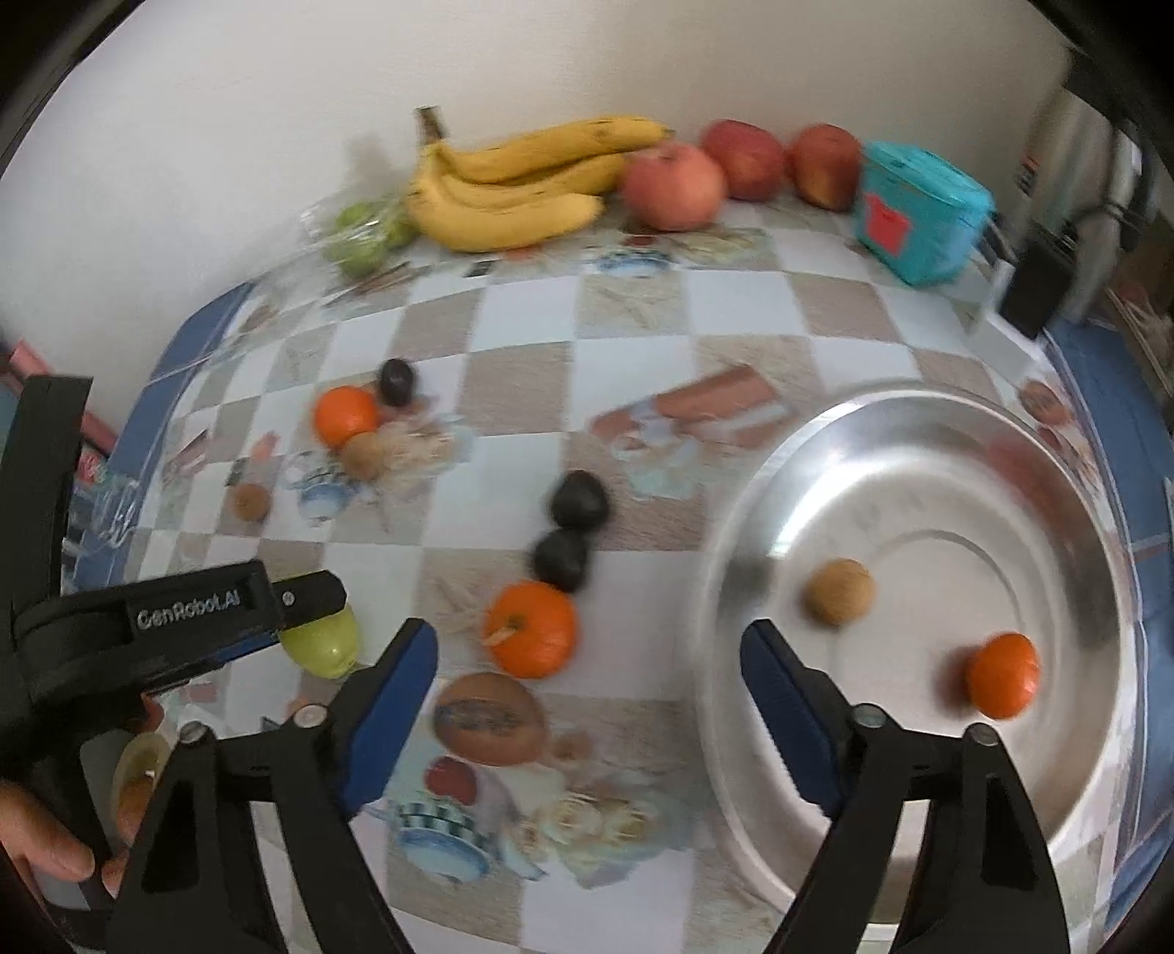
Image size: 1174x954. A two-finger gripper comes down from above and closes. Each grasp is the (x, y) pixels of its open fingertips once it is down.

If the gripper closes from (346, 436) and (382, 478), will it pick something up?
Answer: No

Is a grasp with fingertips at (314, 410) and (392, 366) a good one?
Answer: No

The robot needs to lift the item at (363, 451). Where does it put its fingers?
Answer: [[318, 459], [391, 420]]

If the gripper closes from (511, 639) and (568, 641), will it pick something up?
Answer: No

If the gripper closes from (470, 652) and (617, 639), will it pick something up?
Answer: Yes

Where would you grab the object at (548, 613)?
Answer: [[506, 701], [572, 572]]

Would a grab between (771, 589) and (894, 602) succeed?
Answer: Yes

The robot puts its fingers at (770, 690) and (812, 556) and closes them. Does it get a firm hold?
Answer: No

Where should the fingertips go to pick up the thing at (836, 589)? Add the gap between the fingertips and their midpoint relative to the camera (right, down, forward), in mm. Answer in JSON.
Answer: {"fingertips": [[804, 548], [863, 645]], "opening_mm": 48, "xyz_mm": [100, 37, 159]}

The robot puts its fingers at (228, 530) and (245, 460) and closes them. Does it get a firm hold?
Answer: No

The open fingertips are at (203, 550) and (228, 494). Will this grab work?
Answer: No

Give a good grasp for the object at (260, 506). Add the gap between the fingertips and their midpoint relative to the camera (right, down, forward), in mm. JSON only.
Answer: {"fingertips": [[241, 537], [272, 476]], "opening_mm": 47, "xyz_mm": [-217, 1, 241]}

